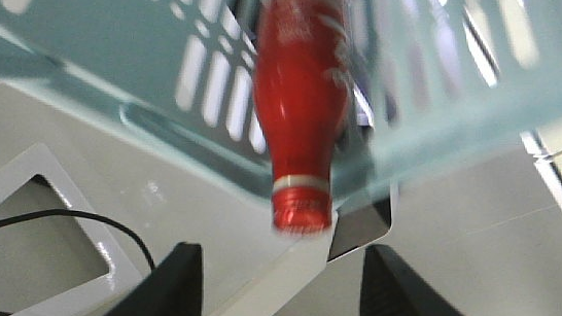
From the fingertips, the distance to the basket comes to 187 millimeters.
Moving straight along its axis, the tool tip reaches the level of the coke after 142 millimeters.
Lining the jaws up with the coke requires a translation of 9 millimeters right and 8 millimeters up.
